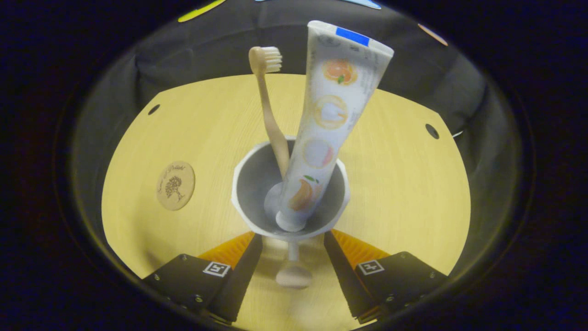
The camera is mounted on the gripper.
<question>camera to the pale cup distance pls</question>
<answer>The depth is 4.6 inches.</answer>
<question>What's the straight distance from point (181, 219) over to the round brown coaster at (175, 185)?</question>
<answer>About 2.5 inches, straight-line.</answer>
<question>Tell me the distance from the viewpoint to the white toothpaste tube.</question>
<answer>Close to 2.2 inches.</answer>
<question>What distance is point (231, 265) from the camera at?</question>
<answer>About 2.7 inches.</answer>
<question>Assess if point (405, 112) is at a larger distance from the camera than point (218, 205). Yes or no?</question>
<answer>yes</answer>
